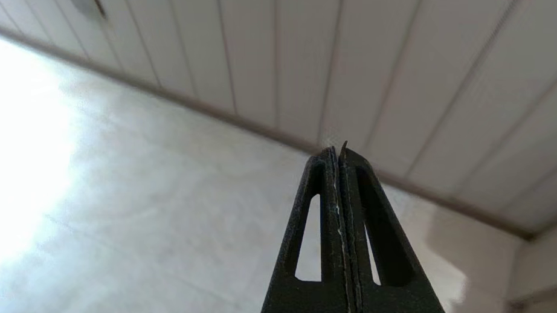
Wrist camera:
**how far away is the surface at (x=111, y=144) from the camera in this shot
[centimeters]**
The estimated depth of the surface at (x=111, y=144) from the camera is 115 centimeters.

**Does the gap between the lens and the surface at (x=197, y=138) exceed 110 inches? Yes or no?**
No

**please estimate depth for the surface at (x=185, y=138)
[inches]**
The estimated depth of the surface at (x=185, y=138) from the camera is 45 inches.

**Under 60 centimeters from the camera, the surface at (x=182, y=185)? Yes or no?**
No

